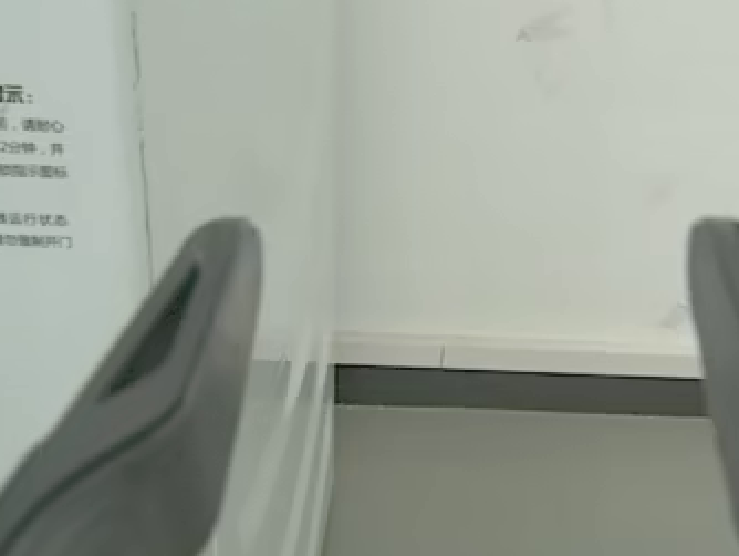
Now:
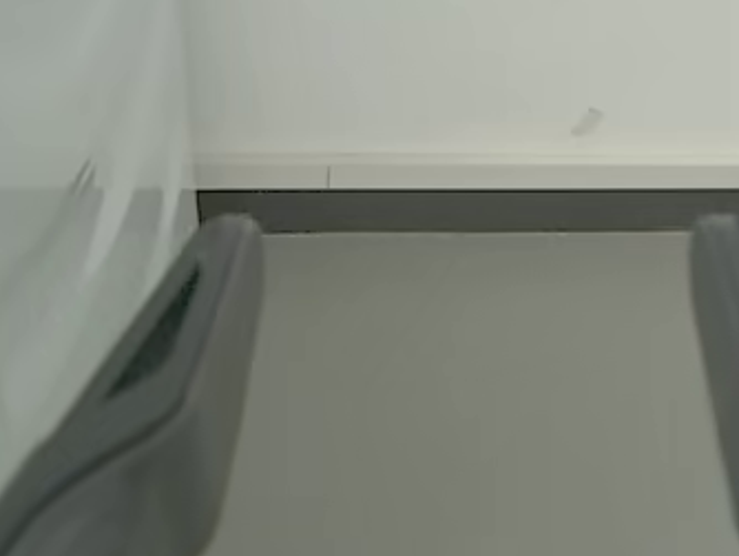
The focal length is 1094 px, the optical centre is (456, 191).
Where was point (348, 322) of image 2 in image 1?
[456, 489]
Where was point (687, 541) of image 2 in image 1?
out of view
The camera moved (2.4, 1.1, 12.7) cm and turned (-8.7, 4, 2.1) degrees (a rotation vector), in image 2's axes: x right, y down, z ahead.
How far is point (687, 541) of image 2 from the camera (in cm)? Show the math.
In image 1: out of view, so can't triangulate
Depth ≈ 68.1 cm
